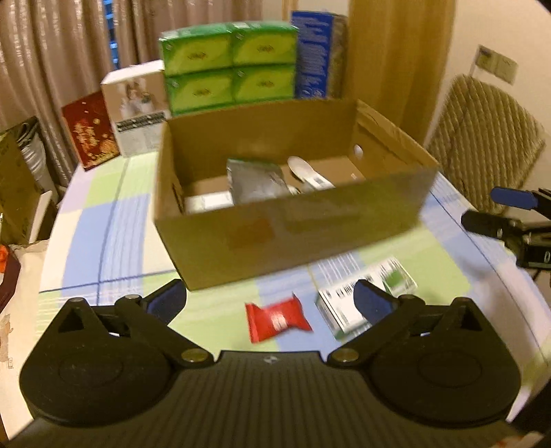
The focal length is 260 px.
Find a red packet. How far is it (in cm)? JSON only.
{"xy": [278, 318], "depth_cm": 25.8}
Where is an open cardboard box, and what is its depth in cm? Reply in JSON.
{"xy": [292, 238], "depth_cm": 27.6}
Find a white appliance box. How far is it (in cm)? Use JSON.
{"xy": [136, 105], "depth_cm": 42.9}
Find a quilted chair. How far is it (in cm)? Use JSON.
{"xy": [482, 144], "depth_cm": 63.9}
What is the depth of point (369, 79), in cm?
69.3
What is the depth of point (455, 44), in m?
0.627
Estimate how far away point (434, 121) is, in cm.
89.1
